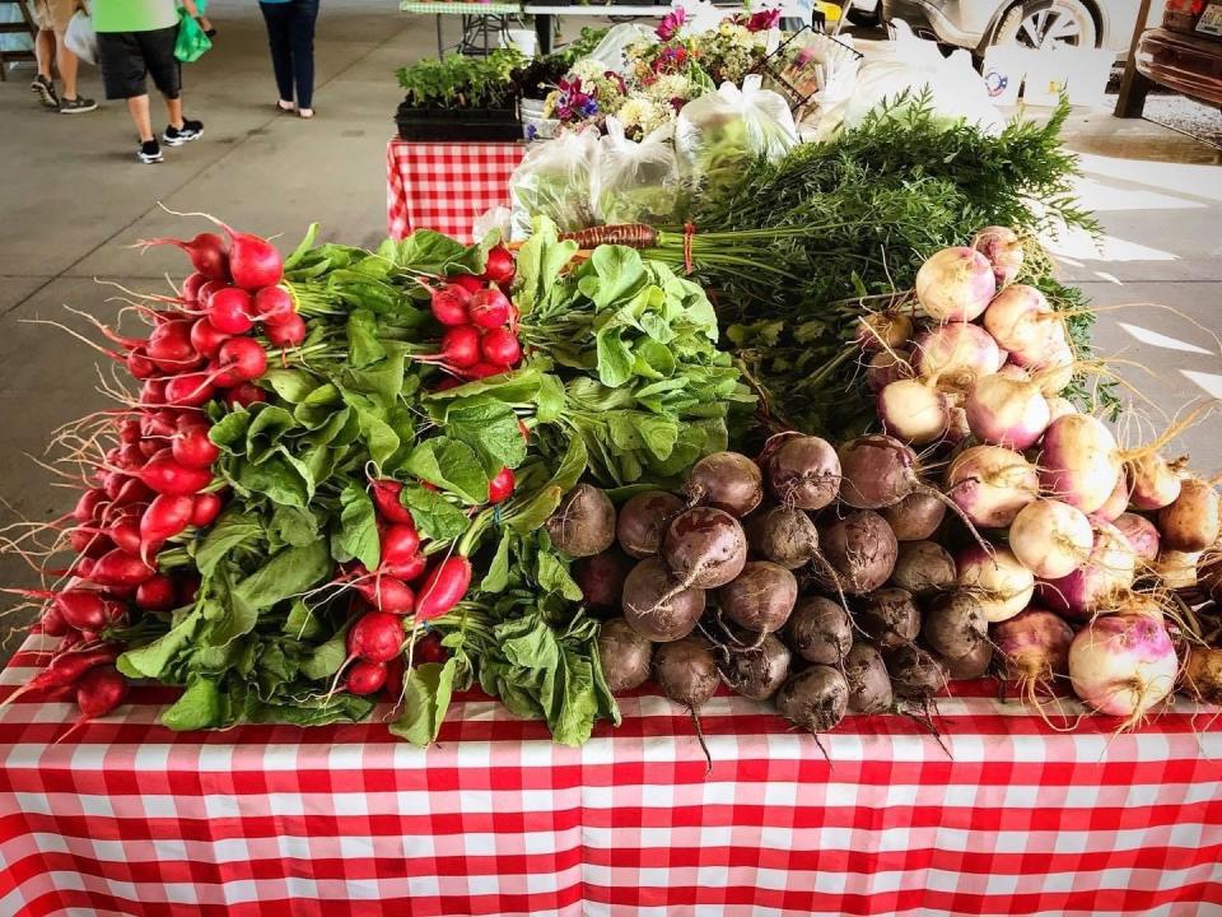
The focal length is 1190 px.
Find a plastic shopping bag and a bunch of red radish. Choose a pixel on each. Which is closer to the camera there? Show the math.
Plastic shopping bag: pixel (732, 131), depth ≈ 158.1 cm
Bunch of red radish: pixel (397, 596), depth ≈ 95.8 cm
Compare the depths: 95.8 < 158.1
Closer to the camera: bunch of red radish
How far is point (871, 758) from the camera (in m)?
0.968
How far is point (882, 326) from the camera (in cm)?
114.9
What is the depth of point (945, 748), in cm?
96.9
